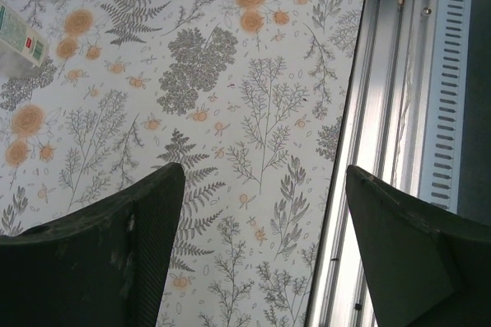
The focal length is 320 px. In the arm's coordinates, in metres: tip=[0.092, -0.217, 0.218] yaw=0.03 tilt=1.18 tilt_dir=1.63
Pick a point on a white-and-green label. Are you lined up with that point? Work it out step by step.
White-and-green label: at (20, 35)
Spot straight below the gripper: (279, 206)
Gap right in the image ≈ -0.301 m
Gap up in the image ≈ 0.192 m
Image right, in the arm's axes = (cos(yaw), sin(yaw)) = (cos(0.03), sin(0.03)) = (1.000, 0.030)
Image up, in the arm's axes = (-sin(yaw), cos(yaw)) = (-0.030, 1.000)
Move = gap right × image right + gap up × image up = -0.301 × (1.000, 0.030) + 0.192 × (-0.030, 1.000) = (-0.307, 0.183) m
Goal = tip + move = (0.092, -0.217) + (-0.307, 0.183) = (-0.215, -0.034) m
Distance to move = √((-0.307)² + 0.183²) = 0.357 m
Lined up (within 0.02 m)? 0.357 ≥ 0.02, so no
